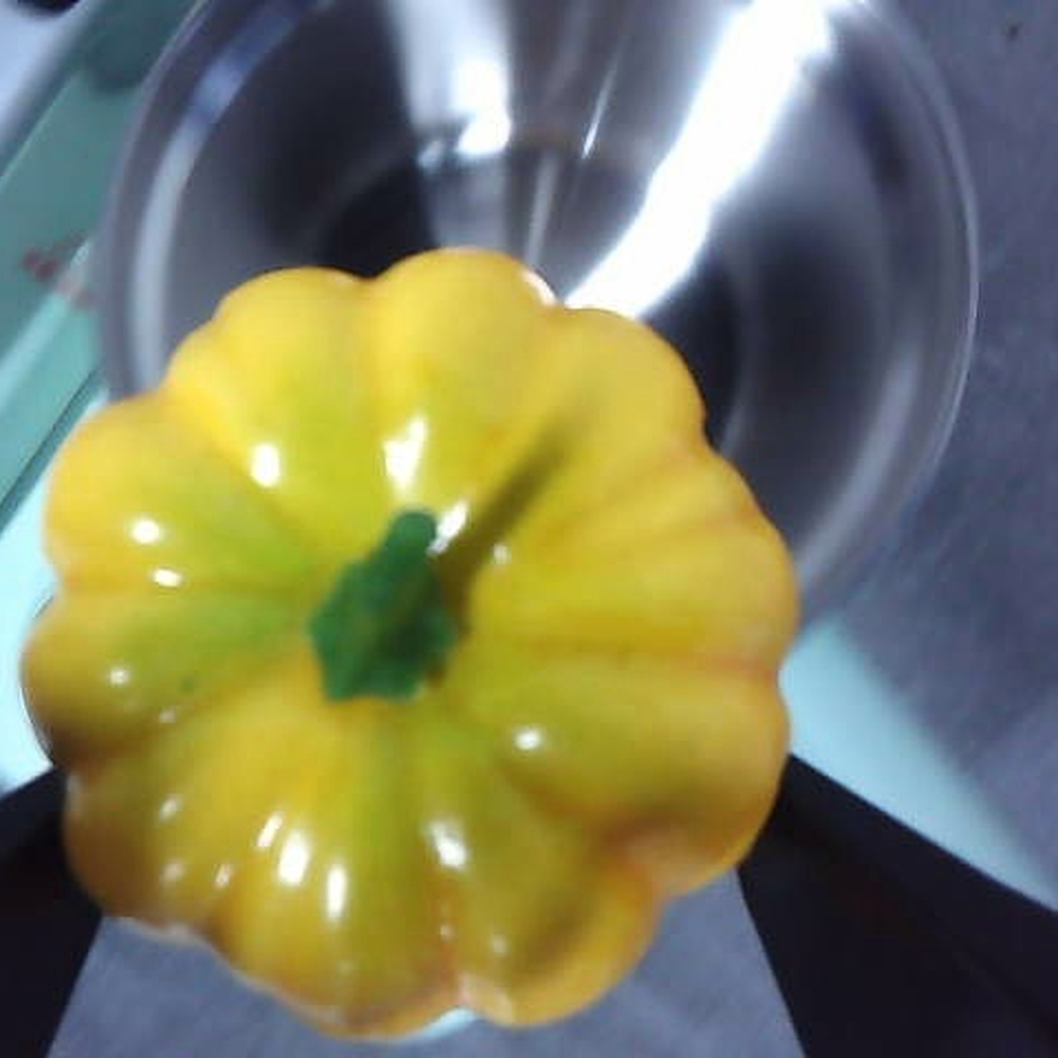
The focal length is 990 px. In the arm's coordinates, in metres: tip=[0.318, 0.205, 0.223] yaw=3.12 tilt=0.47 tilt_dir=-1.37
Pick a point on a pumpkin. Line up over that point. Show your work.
Pumpkin: at (408, 629)
Going straight down, the gripper lands at: (431, 764)
Gap right in the image ≈ 0.001 m
Gap up in the image ≈ 0.017 m
Image right, in the arm's axes = (cos(yaw), sin(yaw)) = (cos(3.12), sin(3.12)) = (-1.000, 0.022)
Image up, in the arm's axes = (-sin(yaw), cos(yaw)) = (-0.022, -1.000)
Move = gap right · image right + gap up · image up = 0.001 · (-1.000, 0.022) + 0.017 · (-0.022, -1.000) = (-0.001, -0.017) m
Target = tip + move = (0.318, 0.205) + (-0.001, -0.017) = (0.317, 0.188) m
Length of the move = √((-0.001)² + (-0.017)²) = 0.017 m
Lined up before moving (within 0.02 m)? 0.017 < 0.02, so yes
